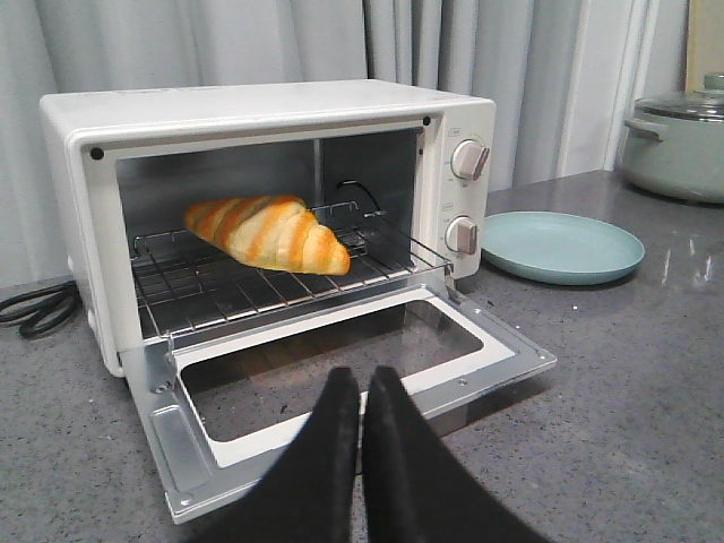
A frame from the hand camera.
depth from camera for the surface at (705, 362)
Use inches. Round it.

19 in

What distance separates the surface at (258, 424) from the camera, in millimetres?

402 mm

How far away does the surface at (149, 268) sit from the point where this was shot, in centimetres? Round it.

54 cm

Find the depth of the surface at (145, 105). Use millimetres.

443 mm

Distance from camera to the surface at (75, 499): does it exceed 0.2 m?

yes

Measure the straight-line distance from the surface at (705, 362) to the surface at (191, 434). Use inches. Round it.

17 in

